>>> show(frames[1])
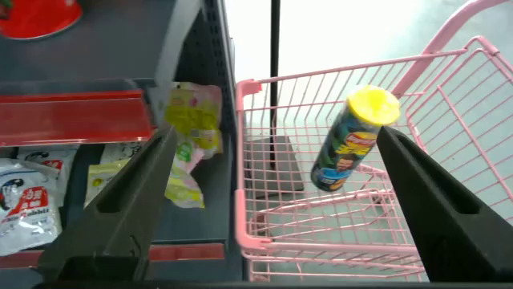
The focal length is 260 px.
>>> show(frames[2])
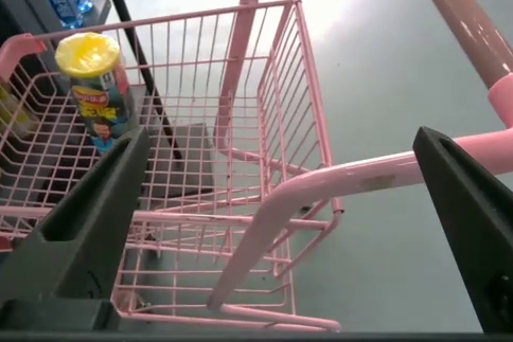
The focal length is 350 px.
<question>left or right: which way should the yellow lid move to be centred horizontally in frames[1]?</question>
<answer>Left</answer>
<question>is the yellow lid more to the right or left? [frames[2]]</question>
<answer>Left</answer>
